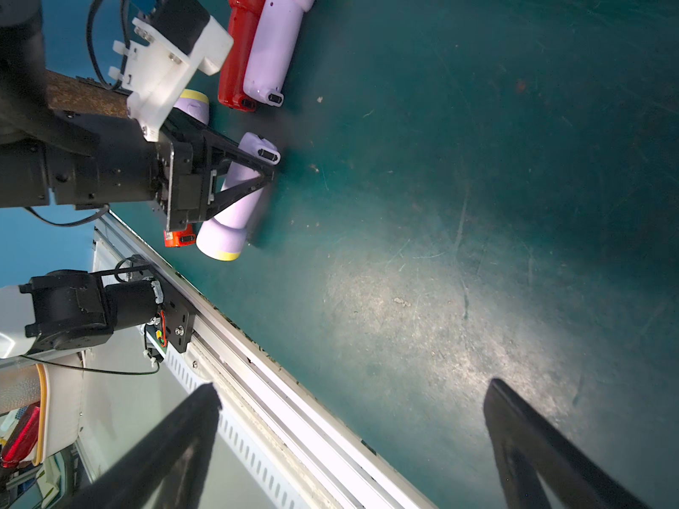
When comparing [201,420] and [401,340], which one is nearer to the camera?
[201,420]

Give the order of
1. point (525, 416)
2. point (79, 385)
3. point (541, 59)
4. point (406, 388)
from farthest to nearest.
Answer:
point (79, 385) > point (406, 388) > point (541, 59) > point (525, 416)

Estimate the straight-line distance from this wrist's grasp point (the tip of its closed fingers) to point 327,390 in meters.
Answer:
0.196

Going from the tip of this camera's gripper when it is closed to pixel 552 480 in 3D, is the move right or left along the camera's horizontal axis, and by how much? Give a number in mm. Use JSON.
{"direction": "right", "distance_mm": 44}

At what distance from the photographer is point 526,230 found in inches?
7.22

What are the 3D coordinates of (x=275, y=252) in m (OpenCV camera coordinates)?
(-0.069, -0.003, 0.309)

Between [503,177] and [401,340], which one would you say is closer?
[503,177]

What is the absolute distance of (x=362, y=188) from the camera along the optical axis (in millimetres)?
247

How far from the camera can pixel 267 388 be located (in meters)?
0.321

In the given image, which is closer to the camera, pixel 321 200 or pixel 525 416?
pixel 525 416

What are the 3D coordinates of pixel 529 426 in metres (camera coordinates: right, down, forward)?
(0.049, 0.042, 0.075)

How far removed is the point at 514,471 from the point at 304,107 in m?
0.288

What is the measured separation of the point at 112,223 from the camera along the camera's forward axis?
0.544 meters

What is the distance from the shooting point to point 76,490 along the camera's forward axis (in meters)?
0.724

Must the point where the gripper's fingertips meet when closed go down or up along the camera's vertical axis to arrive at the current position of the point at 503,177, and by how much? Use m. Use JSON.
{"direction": "up", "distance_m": 0.096}

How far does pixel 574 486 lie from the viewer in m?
0.061

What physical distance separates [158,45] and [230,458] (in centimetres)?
40.4

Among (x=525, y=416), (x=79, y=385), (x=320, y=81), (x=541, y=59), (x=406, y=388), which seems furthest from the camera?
(x=79, y=385)

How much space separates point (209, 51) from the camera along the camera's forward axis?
18.8 centimetres

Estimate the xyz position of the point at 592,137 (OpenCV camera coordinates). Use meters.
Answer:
(0.147, -0.064, 0.163)

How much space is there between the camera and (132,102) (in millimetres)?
191

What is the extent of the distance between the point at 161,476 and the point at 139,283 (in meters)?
0.427

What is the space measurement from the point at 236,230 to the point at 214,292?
108 millimetres

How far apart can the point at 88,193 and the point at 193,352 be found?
0.863ft

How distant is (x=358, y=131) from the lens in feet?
0.812

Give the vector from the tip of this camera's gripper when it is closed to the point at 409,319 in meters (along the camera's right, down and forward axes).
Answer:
(0.051, -0.001, 0.134)

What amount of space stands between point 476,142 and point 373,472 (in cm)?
26.2
